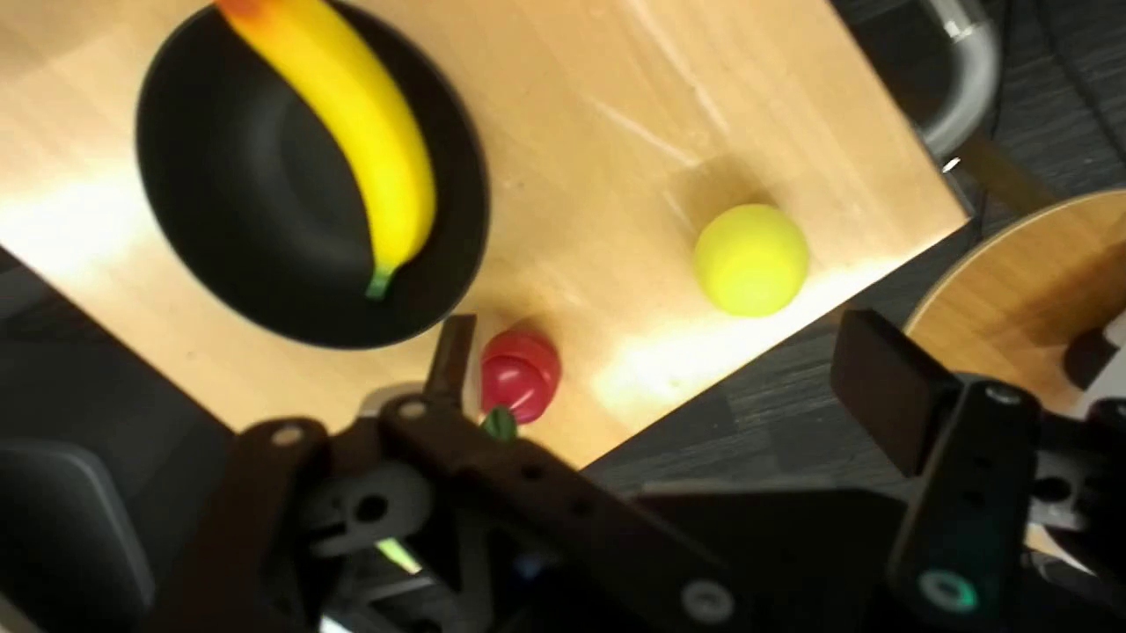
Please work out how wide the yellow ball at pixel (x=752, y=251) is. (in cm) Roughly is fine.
6 cm
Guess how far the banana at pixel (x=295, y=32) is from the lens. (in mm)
250 mm
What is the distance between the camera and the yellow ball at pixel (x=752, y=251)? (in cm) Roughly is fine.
32 cm
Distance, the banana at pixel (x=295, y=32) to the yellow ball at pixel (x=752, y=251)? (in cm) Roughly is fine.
22 cm
